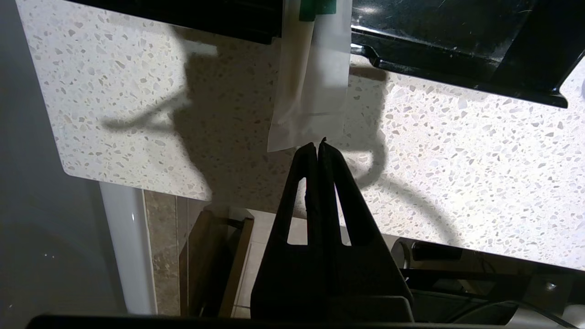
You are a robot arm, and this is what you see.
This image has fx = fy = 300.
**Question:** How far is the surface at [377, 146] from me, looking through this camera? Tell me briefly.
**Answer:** The camera sees the surface at [377, 146] at a depth of 196 millimeters.

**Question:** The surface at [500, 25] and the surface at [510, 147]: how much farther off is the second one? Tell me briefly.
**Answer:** Measured from the camera, the surface at [510, 147] sits behind the surface at [500, 25] by 45 millimeters.

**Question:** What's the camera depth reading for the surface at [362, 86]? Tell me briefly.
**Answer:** The surface at [362, 86] has a depth from the camera of 175 millimeters.

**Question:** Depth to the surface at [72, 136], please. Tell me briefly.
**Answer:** The distance from the camera to the surface at [72, 136] is 207 millimeters.

